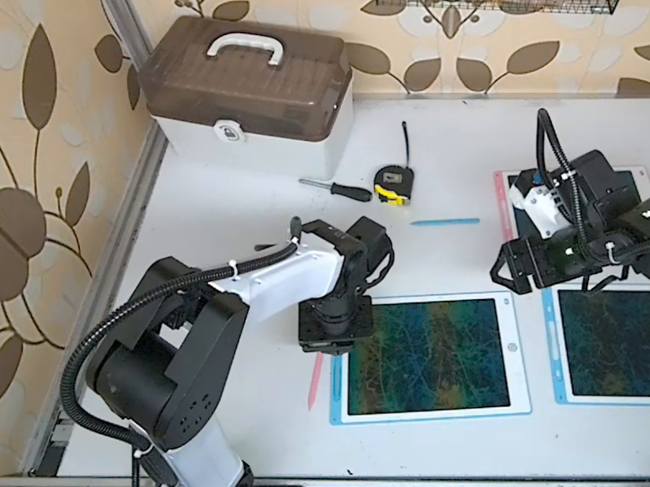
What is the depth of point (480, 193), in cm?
107.4
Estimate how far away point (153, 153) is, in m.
1.210
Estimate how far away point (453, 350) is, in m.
0.899
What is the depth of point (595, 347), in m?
0.900
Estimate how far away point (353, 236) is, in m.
0.773
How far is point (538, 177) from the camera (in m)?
0.764
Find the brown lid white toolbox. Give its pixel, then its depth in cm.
(275, 99), 94.5 cm
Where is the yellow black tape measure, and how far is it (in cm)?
(394, 185), 106.7 cm
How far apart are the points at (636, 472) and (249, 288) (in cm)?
60.2
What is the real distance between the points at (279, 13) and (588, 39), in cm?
58.9
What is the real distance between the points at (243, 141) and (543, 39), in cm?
59.6
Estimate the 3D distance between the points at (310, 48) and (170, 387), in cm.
65.3
